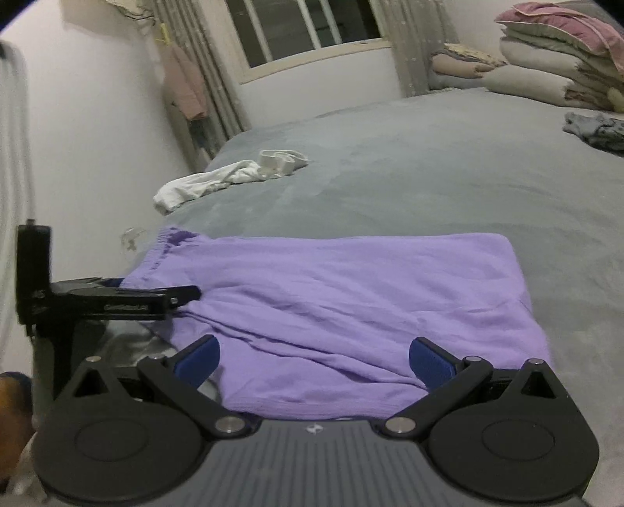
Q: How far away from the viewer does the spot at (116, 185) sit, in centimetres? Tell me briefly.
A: The spot at (116, 185) is at a depth of 126.1 cm.
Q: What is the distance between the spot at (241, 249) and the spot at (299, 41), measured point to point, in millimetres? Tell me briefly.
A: Straight-line distance, the spot at (241, 249) to the spot at (299, 41): 2751 mm.
